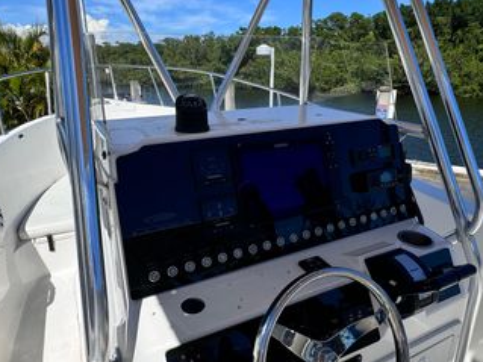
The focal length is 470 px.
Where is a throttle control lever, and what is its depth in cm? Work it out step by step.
Pixel: (414, 279)
Opposite edges: (370, 274), (474, 273)
Span in pixels = sqrt((474 - 370)^2 + (274 - 273)^2) = 104 px
Real span ≈ 23.8 cm
Depth = focal length * real span / span in pixels = 470 * 23.8 / 104 = 107.6 cm
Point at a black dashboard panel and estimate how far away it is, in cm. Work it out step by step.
Pixel: (253, 197)
Opposite edges: (123, 227), (405, 164)
Span in pixels = sqrt((405 - 123)^2 + (227 - 164)^2) = 289 px
Real span ≈ 72.4 cm
Depth = focal length * real span / span in pixels = 470 * 72.4 / 289 = 117.7 cm
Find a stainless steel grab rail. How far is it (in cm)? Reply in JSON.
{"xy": [429, 123], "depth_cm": 125.6}
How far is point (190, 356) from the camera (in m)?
0.923
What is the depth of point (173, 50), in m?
1.846
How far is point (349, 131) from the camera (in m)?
1.348
